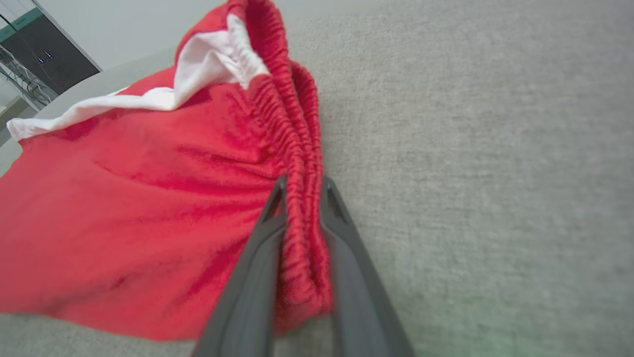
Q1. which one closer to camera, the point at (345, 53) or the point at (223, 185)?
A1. The point at (223, 185)

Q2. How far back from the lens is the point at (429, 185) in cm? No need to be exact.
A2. Approx. 9 cm

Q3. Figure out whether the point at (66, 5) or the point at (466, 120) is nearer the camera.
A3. The point at (466, 120)

